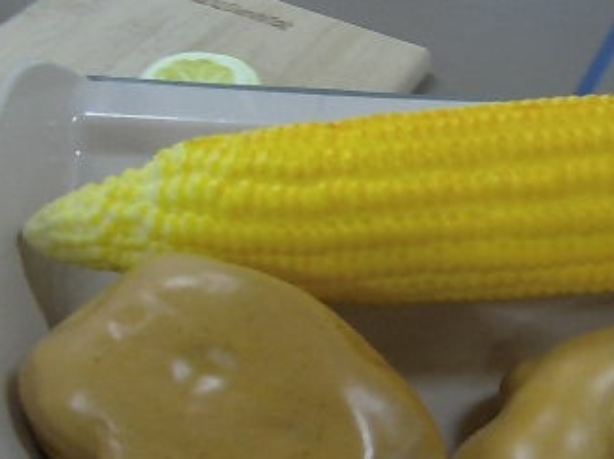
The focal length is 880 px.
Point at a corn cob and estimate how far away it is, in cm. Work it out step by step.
Position in the image: (577, 193)
Endpoints: (453, 107), (469, 299)
Size in the image = sqrt((469 - 453)**2 + (299 - 107)**2) = 193 px
True size ~ 4.7 cm
Distance from the camera = focal length * true size / size in the image = 880 * 4.7 / 193 = 21.4 cm
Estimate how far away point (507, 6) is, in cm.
60.5
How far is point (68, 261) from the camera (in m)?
0.21
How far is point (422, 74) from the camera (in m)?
0.53
